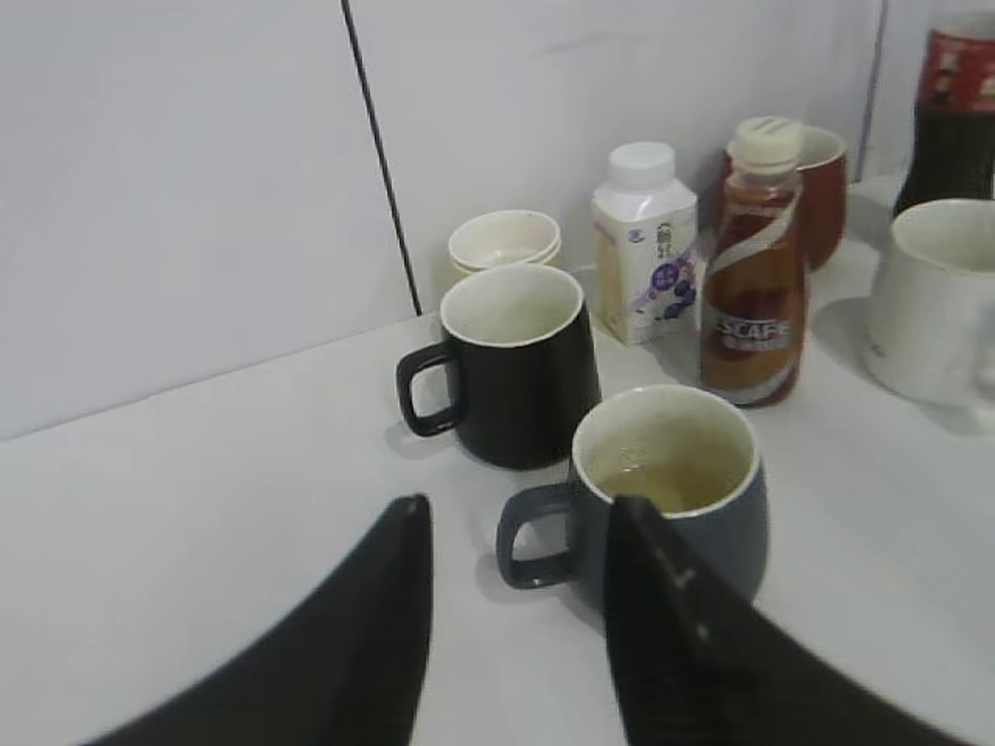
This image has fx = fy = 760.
[request] How far apart sideways are the gripper tips and the gray cup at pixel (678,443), and in what direction in centimeters? Answer in a sentence.
[reply] To be in line with the gray cup, the fingertips should slide 8.1 centimeters to the right.
[request] distance from camera to the gray cup in centimeters? Answer in a sentence.
[reply] The camera is separated from the gray cup by 36.1 centimeters.
